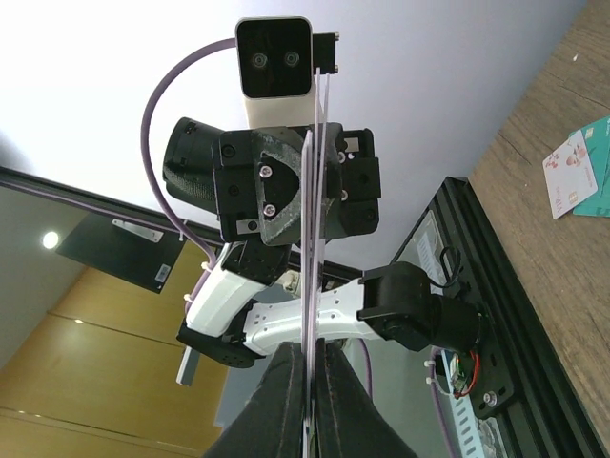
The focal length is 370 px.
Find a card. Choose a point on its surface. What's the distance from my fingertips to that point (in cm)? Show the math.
Where the fingertips would meet: at (309, 363), depth ≈ 9.5 cm
Card: at (568, 171), depth ≈ 39.0 cm
Forward = object depth - fingertip depth = 39.0 - 9.5 = 29.5 cm
Right of the fingertips ≈ 28.0 cm
Down from the fingertips ≈ -9.5 cm
Straight-line distance = √(forward² + right² + down²) = √(29.5² + 28.0² + (-9.5)²) = 41.8 cm
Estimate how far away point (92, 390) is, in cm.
311.8
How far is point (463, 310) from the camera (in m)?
0.442
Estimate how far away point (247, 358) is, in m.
0.532
